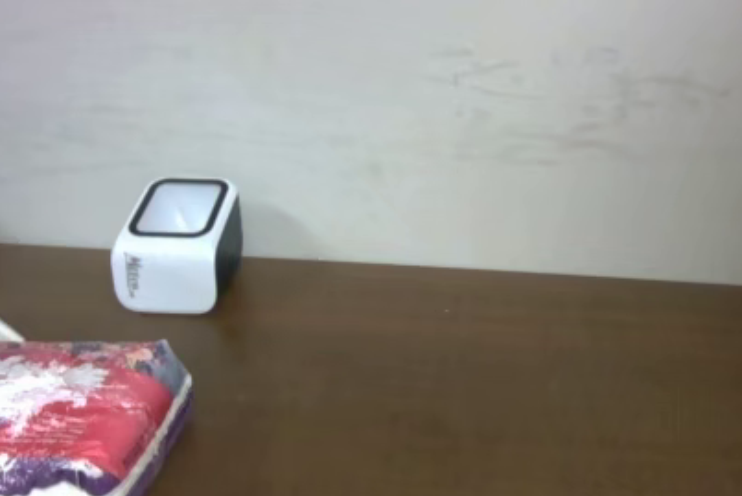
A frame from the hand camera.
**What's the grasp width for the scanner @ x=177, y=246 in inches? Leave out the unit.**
4.4

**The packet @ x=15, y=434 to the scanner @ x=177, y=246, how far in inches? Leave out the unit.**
9.8

